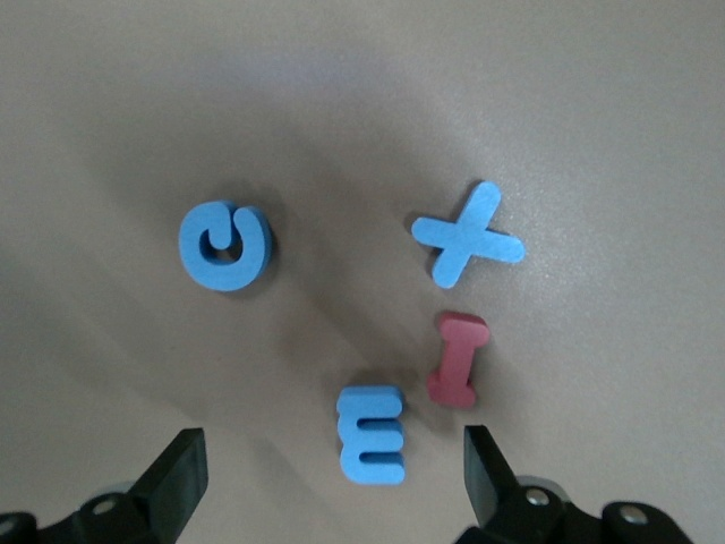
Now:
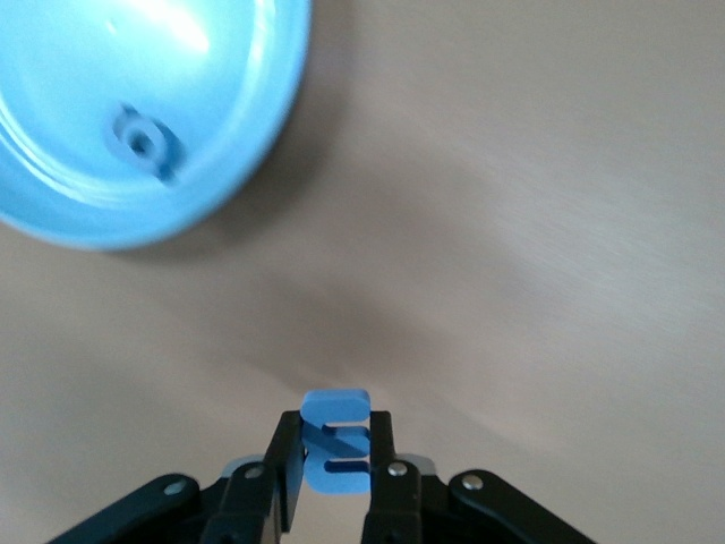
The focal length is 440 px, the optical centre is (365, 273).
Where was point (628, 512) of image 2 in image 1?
[359, 27]
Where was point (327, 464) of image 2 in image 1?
moved
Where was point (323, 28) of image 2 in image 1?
out of view
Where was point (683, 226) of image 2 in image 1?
out of view
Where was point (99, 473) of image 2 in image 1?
out of view
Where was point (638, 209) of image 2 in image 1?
out of view
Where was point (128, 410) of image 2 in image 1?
out of view
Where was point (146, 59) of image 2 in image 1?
out of view
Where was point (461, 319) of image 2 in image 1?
out of view
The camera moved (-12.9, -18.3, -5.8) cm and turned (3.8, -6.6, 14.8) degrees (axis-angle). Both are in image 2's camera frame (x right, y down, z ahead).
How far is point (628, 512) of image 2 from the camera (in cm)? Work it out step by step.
In image 1: (359, 27)
Lens distortion: small
Without the rotation = (359, 27) rotated by (-3.8, 6.6, -14.8) degrees = (352, 67)
Parallax in y = 67 − 512 = -445 px
Pixels from centre = 67 − 273 = -206 px
Depth = (focal length × move down − pixels from centre × move ahead) / parallax = (440 × (-18.3) − (-206) × (-5.8)) / (-445) = (-8052 − 1194.8) / (-445) = -9246.8 / (-445) = 20.8 cm
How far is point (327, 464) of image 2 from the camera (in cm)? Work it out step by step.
In image 1: it moved, so can't triangulate
Estimated depth ≈ 15.3 cm
